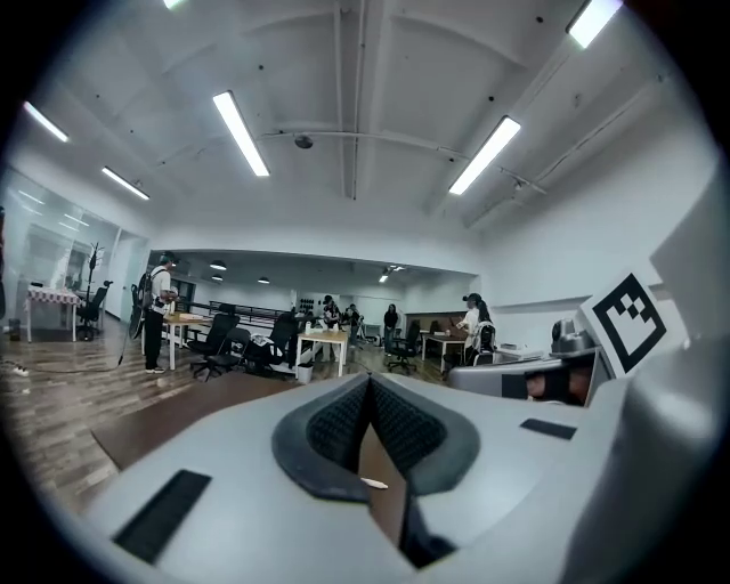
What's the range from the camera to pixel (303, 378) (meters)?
2.315 m

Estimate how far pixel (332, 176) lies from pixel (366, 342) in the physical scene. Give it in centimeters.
420.2 cm

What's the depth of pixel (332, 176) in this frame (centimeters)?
261.1 cm

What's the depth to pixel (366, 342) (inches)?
191.9 in

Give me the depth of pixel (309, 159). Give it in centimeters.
223.8 cm

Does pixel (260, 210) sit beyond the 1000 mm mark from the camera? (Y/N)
Y

